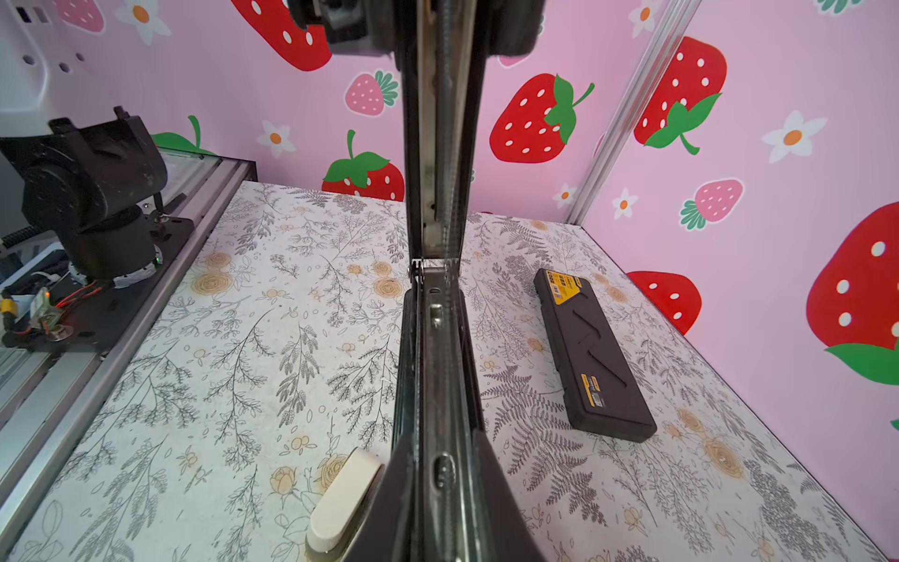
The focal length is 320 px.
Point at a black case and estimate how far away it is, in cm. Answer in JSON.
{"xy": [593, 355], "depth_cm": 39.0}
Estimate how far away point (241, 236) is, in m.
0.434
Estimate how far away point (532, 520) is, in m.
0.261
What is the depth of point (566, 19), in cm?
55.7
